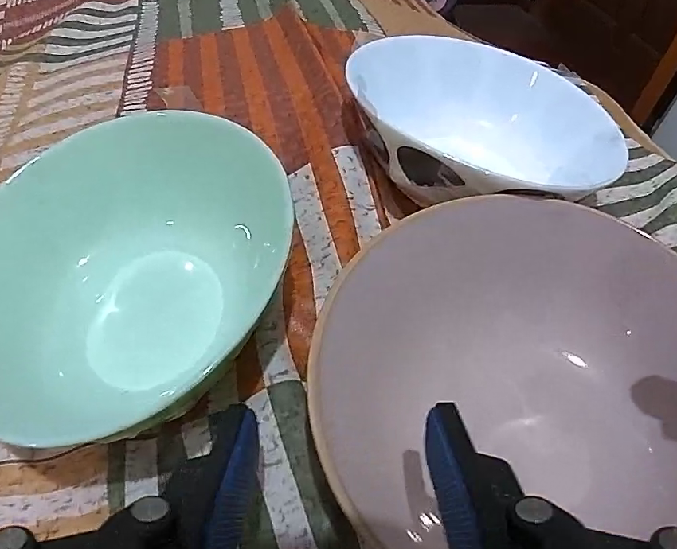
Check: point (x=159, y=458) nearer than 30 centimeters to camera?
yes
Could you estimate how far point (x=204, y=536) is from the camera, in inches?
It's roughly 2.8 inches from the lens.
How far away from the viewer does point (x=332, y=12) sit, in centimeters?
37.4 centimeters from the camera.
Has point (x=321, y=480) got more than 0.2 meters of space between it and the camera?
no
